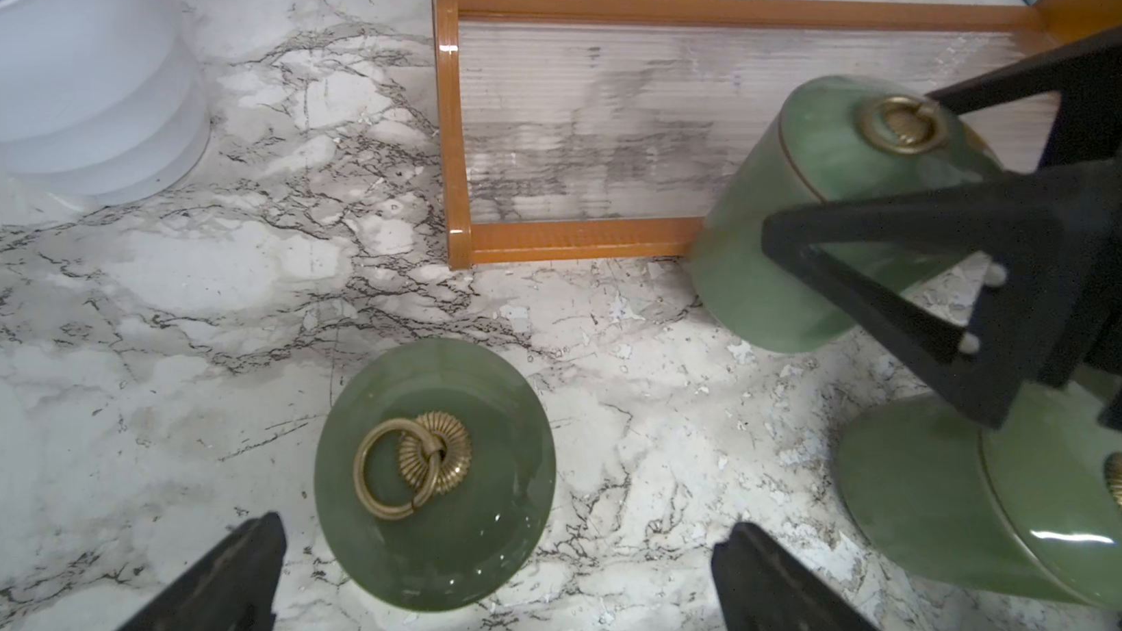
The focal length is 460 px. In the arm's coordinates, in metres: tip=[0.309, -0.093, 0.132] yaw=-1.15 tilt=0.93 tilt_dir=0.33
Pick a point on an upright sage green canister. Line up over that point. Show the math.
Upright sage green canister: at (437, 473)
Where the gripper would land: (480, 532)
Error right in the picture: about -0.013 m
Error up in the picture: about 0.013 m
Picture right, in the arm's axes = (cos(yaw), sin(yaw)) = (cos(-1.15), sin(-1.15)) = (0.408, -0.913)
Picture up, in the arm's axes = (-sin(yaw), cos(yaw)) = (0.913, 0.408)
Move = error right * picture right + error up * picture up = -0.013 * (0.408, -0.913) + 0.013 * (0.913, 0.408) = (0.007, 0.017) m
Target = tip + move = (0.309, -0.093) + (0.007, 0.017) = (0.316, -0.076) m
Length of the move = sqrt(0.007^2 + 0.017^2) = 0.018 m
Lined up already (within 0.02 m)? 0.018 < 0.02, so yes
